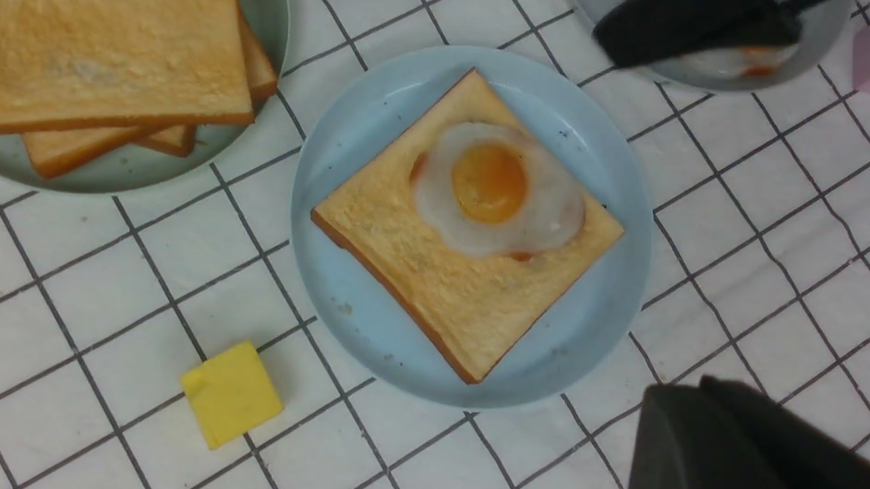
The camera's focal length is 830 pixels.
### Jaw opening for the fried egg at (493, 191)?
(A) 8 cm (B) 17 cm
(A) 8 cm

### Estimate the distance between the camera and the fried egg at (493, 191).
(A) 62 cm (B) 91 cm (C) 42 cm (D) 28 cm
(C) 42 cm

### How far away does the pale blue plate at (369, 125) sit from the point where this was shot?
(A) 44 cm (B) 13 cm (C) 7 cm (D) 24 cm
(A) 44 cm

